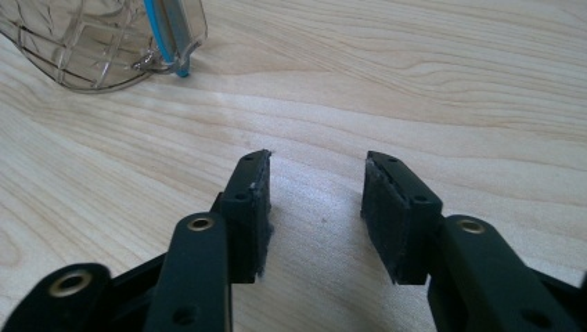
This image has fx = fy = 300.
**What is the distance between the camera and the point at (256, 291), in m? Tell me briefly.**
In camera coordinates, the point at (256, 291) has a depth of 0.098 metres.

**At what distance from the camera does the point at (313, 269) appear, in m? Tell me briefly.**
Measured from the camera, the point at (313, 269) is 0.100 metres away.

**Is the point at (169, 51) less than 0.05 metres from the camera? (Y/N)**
N

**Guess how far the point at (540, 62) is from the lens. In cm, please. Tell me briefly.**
The camera sees the point at (540, 62) at a depth of 14.5 centimetres.

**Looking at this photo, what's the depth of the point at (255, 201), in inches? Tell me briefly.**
Looking through the camera, the point at (255, 201) is about 2.9 inches away.

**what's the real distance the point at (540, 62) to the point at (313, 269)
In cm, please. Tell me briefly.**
Measured point to point, the point at (540, 62) and the point at (313, 269) are 14.8 centimetres apart.

